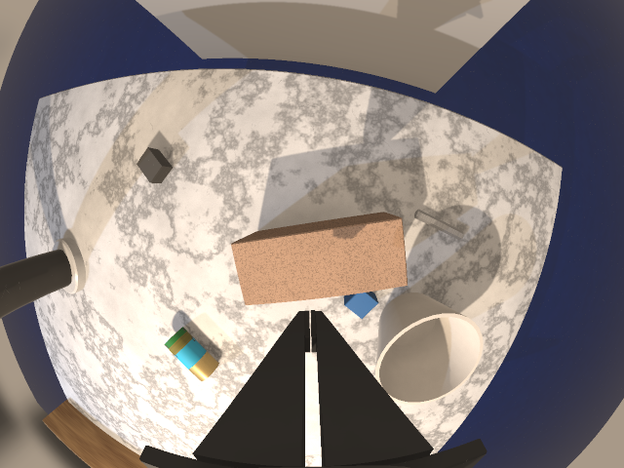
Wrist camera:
**Question:** Which of the box at <322, 259> and pixel <358, 58> is the camera farther from?
**Answer:** pixel <358, 58>

**Question:** Need depth of the block at <361, 302> from the camera. Answer in cm.
**Answer:** about 21.2 cm

**Question:** How far from pixel <281, 17> is the battery at <192, 354> in cm?
**Answer:** about 76.6 cm

**Question:** How far into the scene is the battery at <192, 354>, counting from the camera in cm?
**Answer:** about 23.5 cm

**Question:** how far away is the cup at <424, 349> from the camera in this shot
Answer in cm.
**Answer:** about 21.9 cm

**Question:** Estimate the true distance between pixel <354, 253> and the cup at <424, 349>. Answer in cm.
**Answer:** about 14.7 cm

**Question:** What is the true 3D distance from the box at <322, 259> to pixel <523, 329> in cm?
**Answer:** about 126.5 cm

**Question:** How far into the scene is pixel <523, 329>, counting from the camera in cm?
**Answer:** about 82.8 cm

